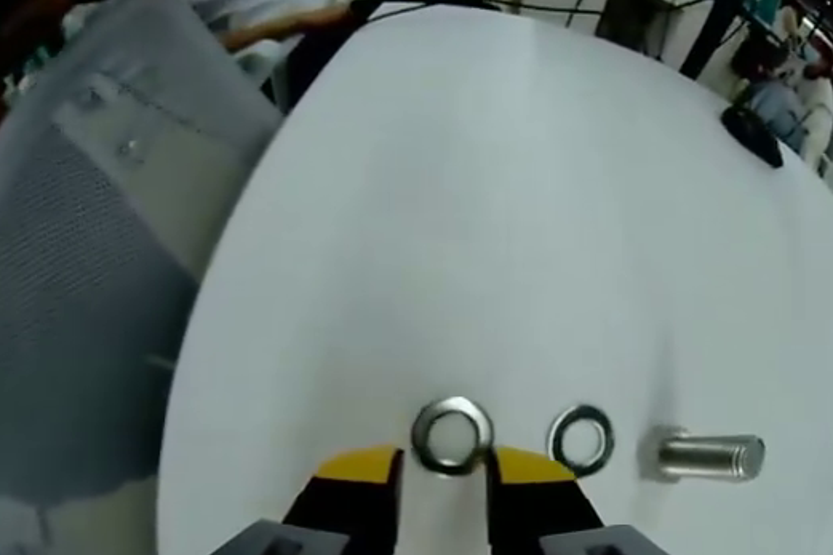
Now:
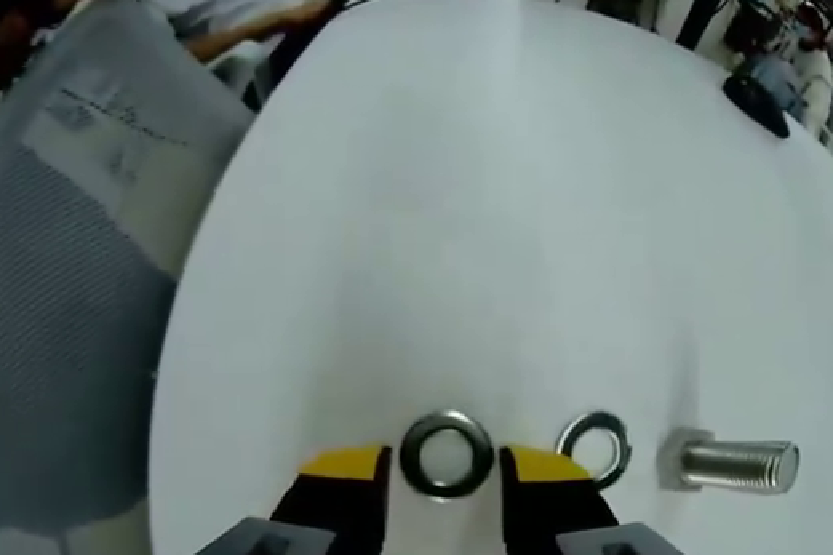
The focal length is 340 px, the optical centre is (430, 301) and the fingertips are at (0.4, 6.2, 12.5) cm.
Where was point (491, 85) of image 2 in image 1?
[504, 109]
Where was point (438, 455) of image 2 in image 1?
[445, 436]
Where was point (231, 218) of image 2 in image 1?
[258, 218]
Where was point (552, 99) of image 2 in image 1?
[559, 125]
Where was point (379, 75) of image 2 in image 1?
[402, 93]
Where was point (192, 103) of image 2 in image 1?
[224, 101]
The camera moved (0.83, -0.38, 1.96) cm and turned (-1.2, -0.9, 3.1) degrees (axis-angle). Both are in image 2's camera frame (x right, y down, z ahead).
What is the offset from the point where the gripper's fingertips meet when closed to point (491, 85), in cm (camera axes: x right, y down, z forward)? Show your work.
Match in image 1: (504, 109)
Lens distortion: too large to triangulate
Depth ≈ 18.2 cm
Right of the camera ≈ 3.9 cm
Down from the camera ≈ -13.7 cm
From the fingertips = (right, down, depth) − fingertips = (3.9, -13.7, 18.2) − (0.4, 6.2, 12.5) = (3.5, -19.9, 5.7) cm
Would closing now pinch that exact spot? no
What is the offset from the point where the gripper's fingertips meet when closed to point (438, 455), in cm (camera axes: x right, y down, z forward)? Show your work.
Match in image 1: (445, 436)
Lens distortion: too large to triangulate
Depth ≈ 12.0 cm
Right of the camera ≈ 0.3 cm
Down from the camera ≈ 5.8 cm
From the fingertips = (right, down, depth) − fingertips = (0.3, 5.8, 12.0) − (0.4, 6.2, 12.5) = (-0.1, -0.4, -0.5) cm
Would closing now pinch that exact spot? yes
